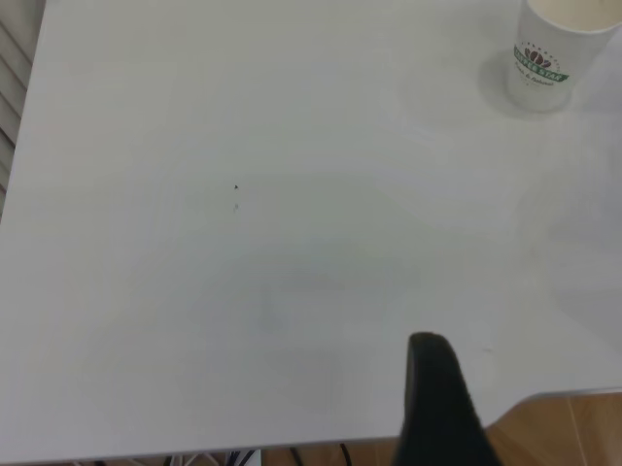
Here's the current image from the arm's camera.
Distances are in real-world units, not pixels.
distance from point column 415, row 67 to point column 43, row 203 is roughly 38 cm
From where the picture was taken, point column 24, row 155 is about 57 cm away.
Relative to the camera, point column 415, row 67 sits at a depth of 61 cm.
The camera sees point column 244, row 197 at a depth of 55 cm.
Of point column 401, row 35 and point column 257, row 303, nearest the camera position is point column 257, row 303.
